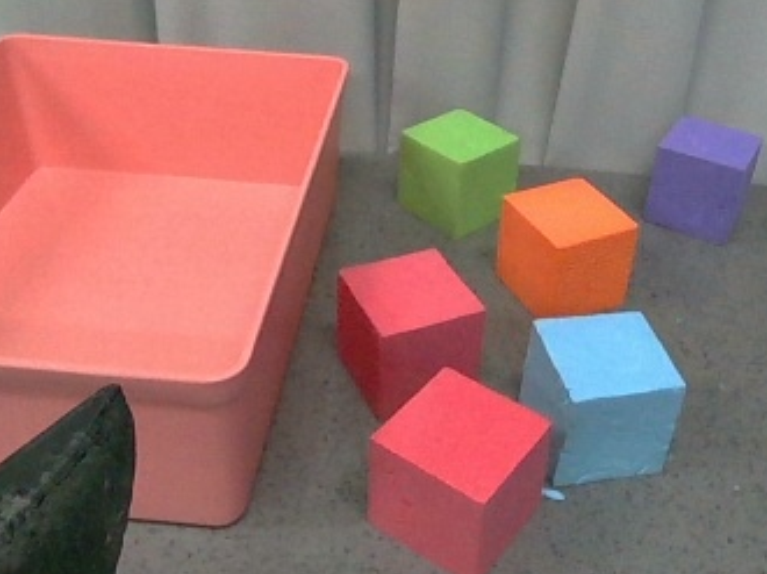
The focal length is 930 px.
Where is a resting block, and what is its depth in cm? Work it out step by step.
Location: (603, 379)
Edges: (596, 314), (610, 476)
Apparent size = sqrt((610 - 596)**2 + (476 - 314)**2) = 163 px
True size ~ 8.1 cm
Depth = focal length * true size / apparent size = 930 * 8.1 / 163 = 46.2 cm
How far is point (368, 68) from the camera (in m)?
0.715
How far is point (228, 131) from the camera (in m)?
0.672
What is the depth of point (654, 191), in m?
0.666
